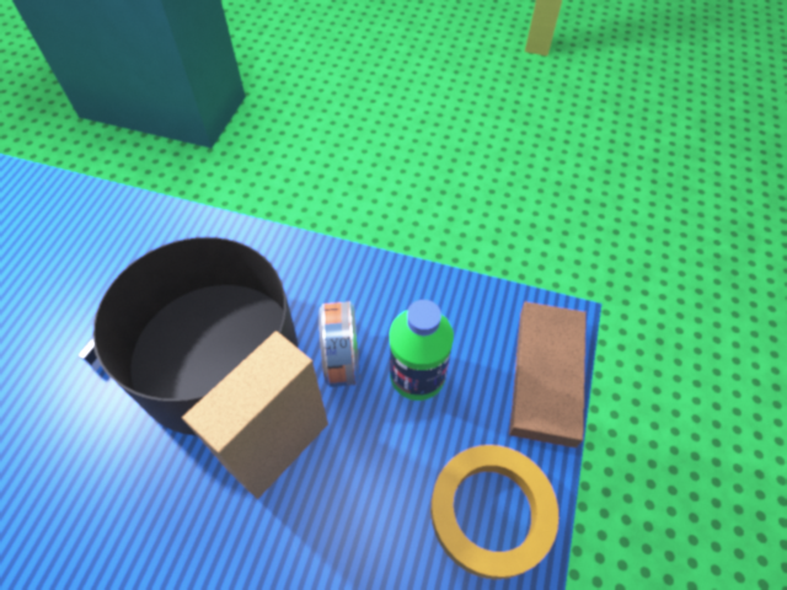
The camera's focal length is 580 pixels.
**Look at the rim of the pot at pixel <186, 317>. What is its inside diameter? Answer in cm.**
18

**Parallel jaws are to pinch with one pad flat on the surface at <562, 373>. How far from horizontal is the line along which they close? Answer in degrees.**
90

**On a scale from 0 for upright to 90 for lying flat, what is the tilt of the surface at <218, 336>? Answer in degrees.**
90

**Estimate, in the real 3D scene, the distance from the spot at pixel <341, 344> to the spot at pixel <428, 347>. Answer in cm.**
9

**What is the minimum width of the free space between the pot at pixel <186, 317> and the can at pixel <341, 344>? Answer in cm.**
3

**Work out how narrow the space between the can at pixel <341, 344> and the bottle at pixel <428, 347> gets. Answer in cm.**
3

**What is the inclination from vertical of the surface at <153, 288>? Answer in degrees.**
0

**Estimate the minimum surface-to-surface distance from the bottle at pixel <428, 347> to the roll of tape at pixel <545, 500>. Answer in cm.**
7

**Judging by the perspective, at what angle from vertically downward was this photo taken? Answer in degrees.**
32

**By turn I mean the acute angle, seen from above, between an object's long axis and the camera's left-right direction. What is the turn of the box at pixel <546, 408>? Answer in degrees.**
79

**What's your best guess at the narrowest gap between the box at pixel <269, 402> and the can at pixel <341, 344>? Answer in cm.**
2

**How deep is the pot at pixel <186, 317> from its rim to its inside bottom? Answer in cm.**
9

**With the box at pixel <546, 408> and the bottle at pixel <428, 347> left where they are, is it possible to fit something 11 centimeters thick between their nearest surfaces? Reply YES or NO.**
NO

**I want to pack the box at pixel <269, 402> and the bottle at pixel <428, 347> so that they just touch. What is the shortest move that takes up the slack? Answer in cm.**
8

